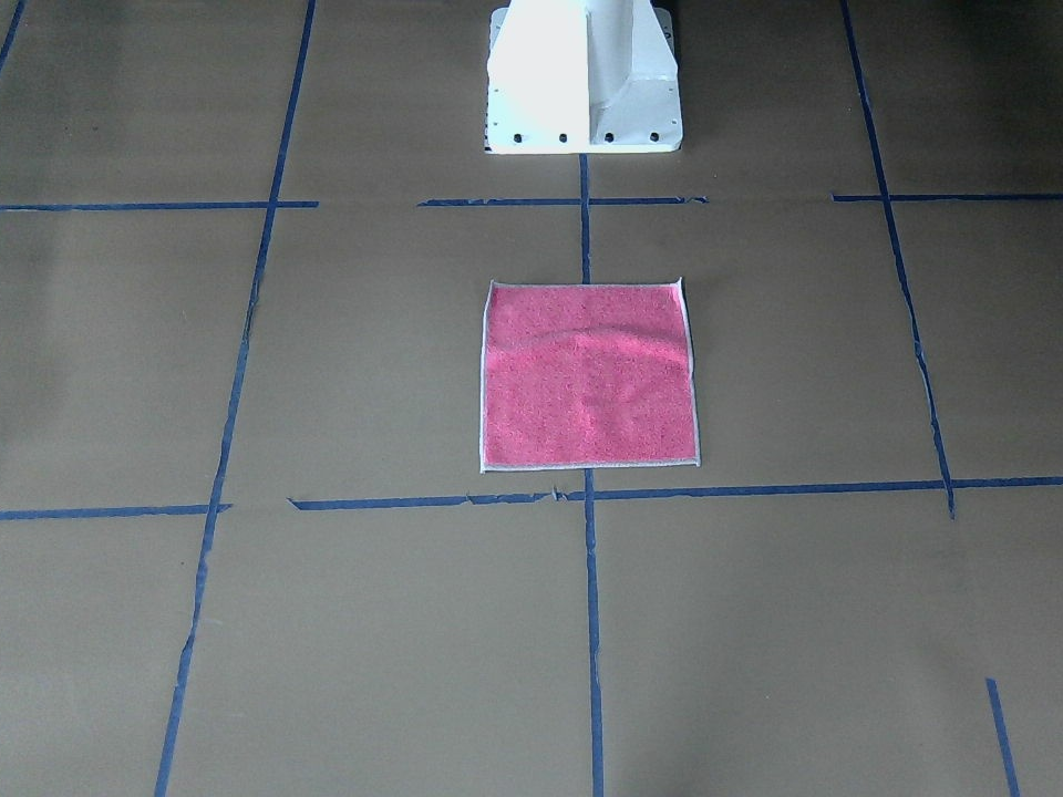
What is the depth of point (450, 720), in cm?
73.8
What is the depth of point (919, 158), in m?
1.057
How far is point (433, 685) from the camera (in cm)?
75.0
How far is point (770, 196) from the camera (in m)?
1.011
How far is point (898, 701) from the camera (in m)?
0.761
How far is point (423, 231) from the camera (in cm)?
96.3
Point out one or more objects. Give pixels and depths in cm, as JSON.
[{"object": "pink and grey towel", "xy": [574, 375], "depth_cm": 88.8}]
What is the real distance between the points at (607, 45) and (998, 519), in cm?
73.8
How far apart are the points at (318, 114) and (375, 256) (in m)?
0.243
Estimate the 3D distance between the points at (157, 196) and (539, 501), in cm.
64.0
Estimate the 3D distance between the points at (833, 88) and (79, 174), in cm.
101.6
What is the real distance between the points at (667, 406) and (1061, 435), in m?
0.459
